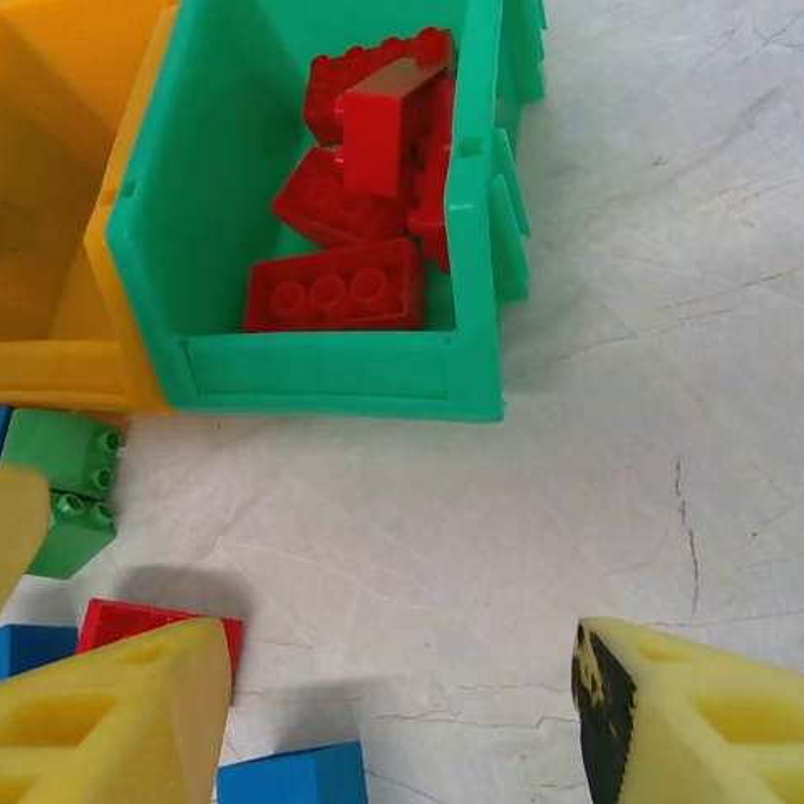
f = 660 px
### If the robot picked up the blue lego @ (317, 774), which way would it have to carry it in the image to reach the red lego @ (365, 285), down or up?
up

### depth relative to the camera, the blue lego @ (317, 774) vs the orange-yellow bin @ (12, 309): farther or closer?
closer

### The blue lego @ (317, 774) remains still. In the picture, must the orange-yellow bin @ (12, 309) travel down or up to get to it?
down

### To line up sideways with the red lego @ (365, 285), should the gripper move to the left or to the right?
left

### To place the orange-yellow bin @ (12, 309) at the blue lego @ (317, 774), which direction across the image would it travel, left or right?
right

